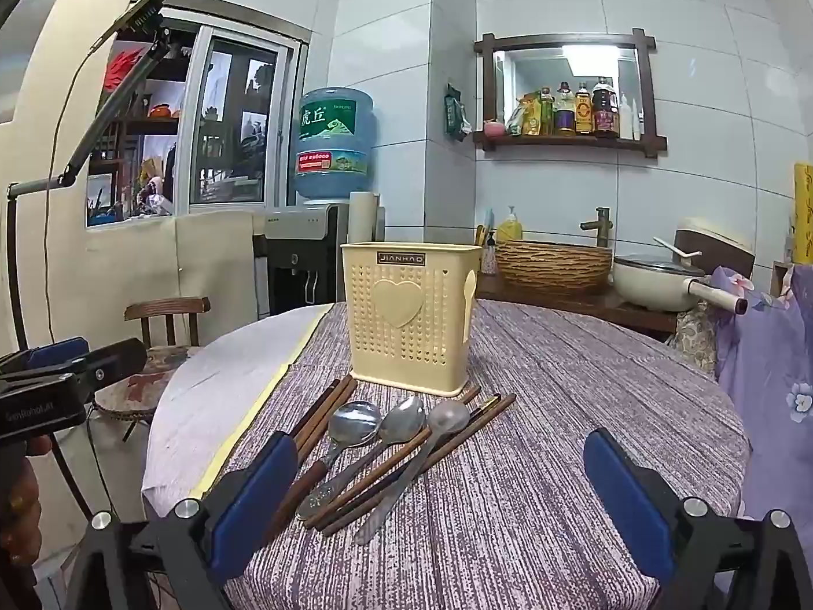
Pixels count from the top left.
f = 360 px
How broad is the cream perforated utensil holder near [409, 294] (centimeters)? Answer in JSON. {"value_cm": 13.2}
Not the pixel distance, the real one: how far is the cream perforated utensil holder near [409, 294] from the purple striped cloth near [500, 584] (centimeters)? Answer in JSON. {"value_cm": 26.8}
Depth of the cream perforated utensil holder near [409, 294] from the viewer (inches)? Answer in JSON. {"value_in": 13.8}
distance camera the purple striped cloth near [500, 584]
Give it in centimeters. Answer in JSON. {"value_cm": 15.0}
